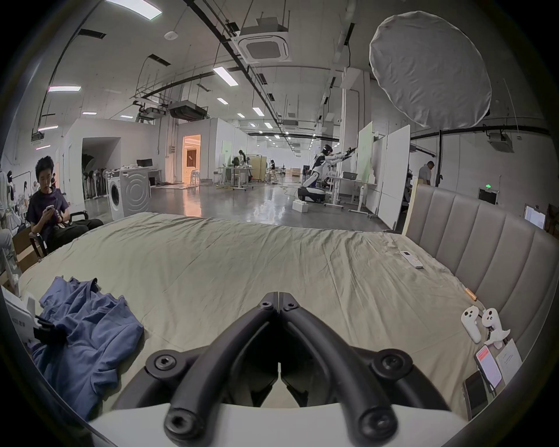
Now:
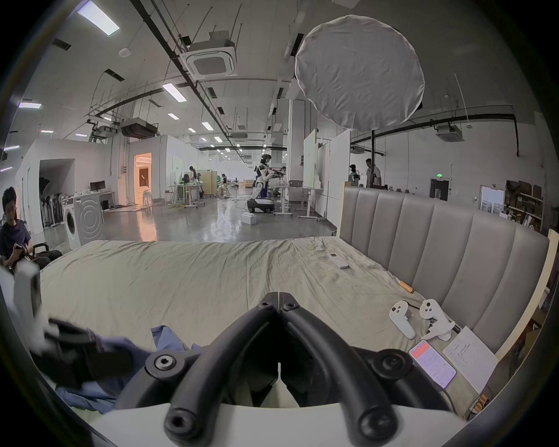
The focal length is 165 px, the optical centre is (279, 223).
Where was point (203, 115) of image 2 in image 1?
[254, 101]
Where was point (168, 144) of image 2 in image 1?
[218, 127]
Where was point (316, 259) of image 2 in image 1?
[392, 255]
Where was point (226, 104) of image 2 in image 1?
[277, 90]
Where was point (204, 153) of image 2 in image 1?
[253, 139]
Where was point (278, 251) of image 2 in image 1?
[353, 243]
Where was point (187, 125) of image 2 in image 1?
[236, 111]
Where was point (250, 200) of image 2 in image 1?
[301, 188]
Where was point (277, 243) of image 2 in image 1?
[349, 234]
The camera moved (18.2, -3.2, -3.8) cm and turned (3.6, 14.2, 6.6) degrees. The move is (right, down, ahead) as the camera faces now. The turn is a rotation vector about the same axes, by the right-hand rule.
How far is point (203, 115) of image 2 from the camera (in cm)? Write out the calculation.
Same point in image 1: (254, 101)
Lens distortion: too large to triangulate
Depth ≈ 568.3 cm
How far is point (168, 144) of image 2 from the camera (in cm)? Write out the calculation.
Same point in image 1: (218, 127)
Lens distortion: too large to triangulate
Depth ≈ 550.2 cm
